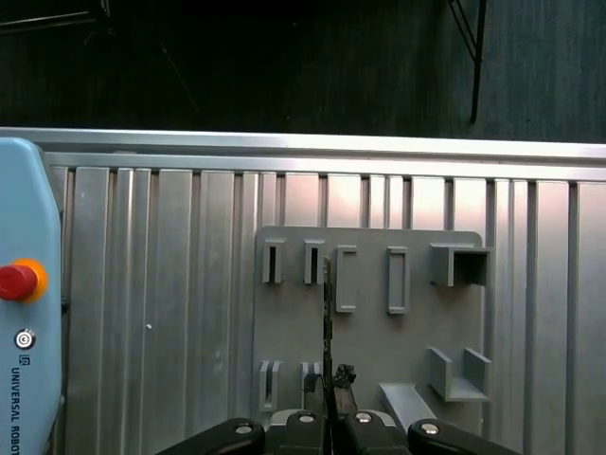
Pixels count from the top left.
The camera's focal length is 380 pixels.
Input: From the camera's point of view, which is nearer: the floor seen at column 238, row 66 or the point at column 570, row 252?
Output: The point at column 570, row 252
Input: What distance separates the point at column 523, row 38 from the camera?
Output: 119.7 centimeters
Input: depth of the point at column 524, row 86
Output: 118.8 centimeters
